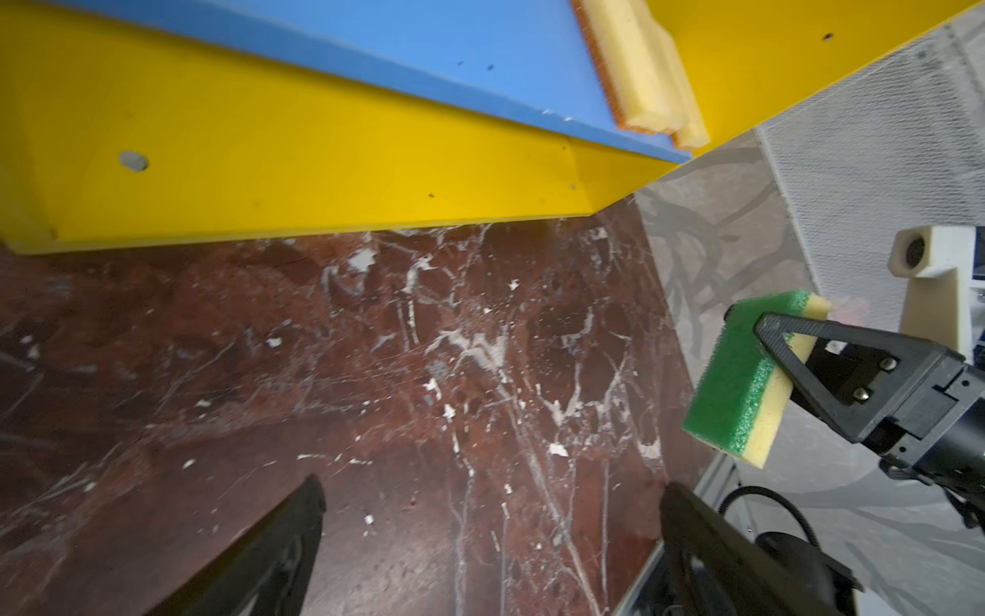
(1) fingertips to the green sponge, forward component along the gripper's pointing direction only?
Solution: Approximately 4.9 inches
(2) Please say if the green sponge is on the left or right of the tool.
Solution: Right
